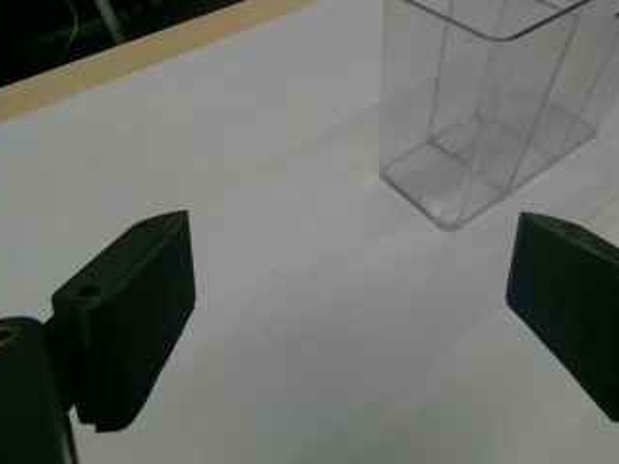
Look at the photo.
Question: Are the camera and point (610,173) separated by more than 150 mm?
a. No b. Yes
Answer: b

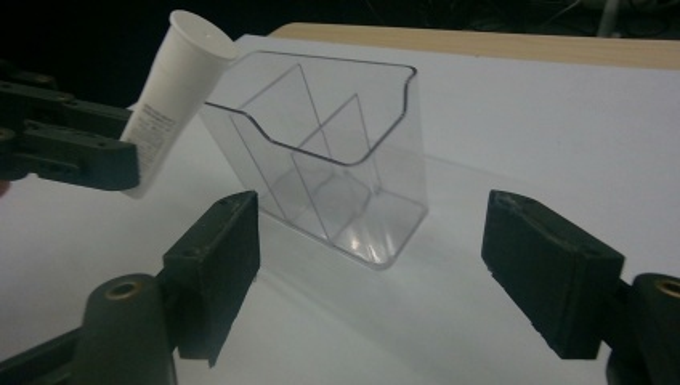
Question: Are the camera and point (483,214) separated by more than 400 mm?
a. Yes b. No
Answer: b

